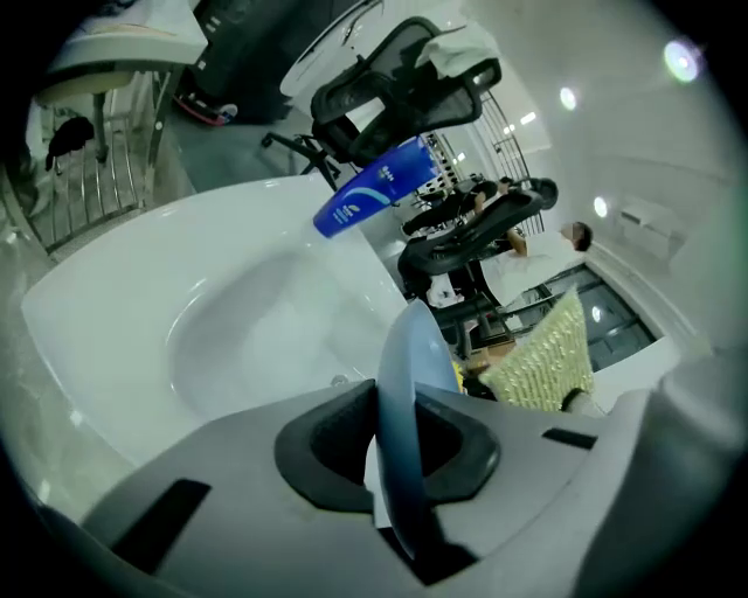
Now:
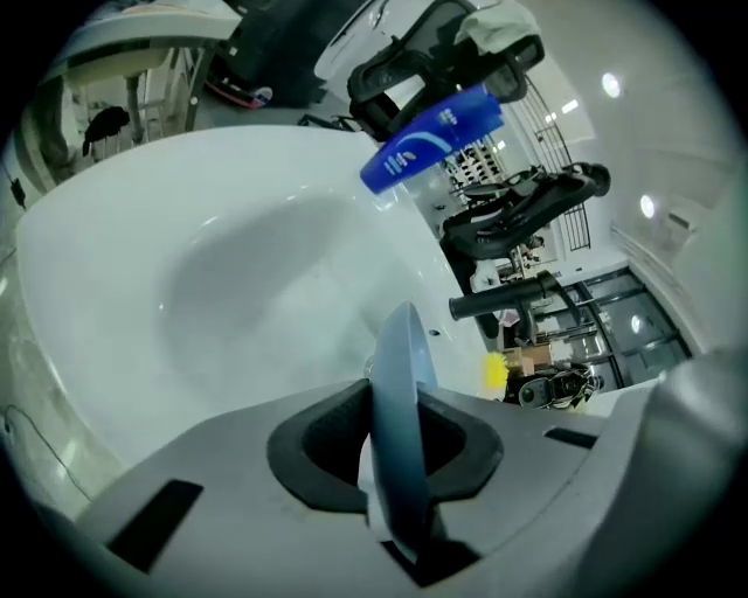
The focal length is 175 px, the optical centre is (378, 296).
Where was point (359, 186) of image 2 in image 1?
[313, 232]
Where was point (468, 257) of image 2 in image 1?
[424, 273]
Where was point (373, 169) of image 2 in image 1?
[324, 218]
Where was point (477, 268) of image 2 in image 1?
[433, 282]
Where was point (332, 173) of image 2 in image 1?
[289, 225]
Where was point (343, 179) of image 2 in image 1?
[298, 228]
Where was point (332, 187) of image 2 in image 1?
[290, 239]
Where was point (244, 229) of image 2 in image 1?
[224, 290]
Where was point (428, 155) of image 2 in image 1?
[370, 207]
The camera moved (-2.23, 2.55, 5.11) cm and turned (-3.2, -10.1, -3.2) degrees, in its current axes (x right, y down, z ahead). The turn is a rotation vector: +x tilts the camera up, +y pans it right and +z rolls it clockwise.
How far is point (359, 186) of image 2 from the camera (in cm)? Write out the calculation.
Match in image 1: (313, 232)
Lens distortion: too large to triangulate
Depth ≈ 19.8 cm
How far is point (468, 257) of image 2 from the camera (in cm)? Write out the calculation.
Match in image 1: (424, 273)
Lens distortion: small
With the camera's turn undone = (424, 273) rotated by (3.2, 10.1, 3.2) degrees = (461, 265)
Shift in y = 265 - 257 = 8 px, too small to triangulate
Depth ≈ 67.7 cm
